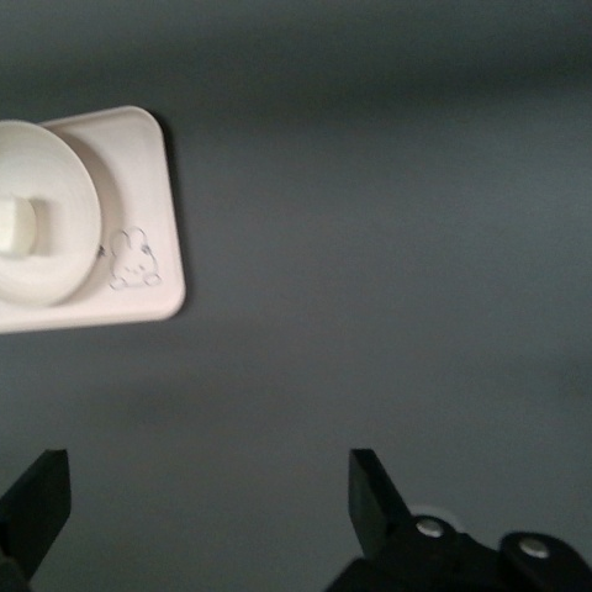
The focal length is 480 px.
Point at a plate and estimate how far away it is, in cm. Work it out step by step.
Position in the image: (10, 159)
Edge pixels: (20, 121), (20, 304)
Apparent span = 304 - 121 = 183 px
Physical span ≈ 19.9 cm
Distance from the camera = focal length · physical span / apparent span = 480 · 19.9 / 183 = 52.2 cm
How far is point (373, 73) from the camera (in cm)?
43.3
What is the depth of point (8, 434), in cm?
58.1
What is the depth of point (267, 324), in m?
0.492
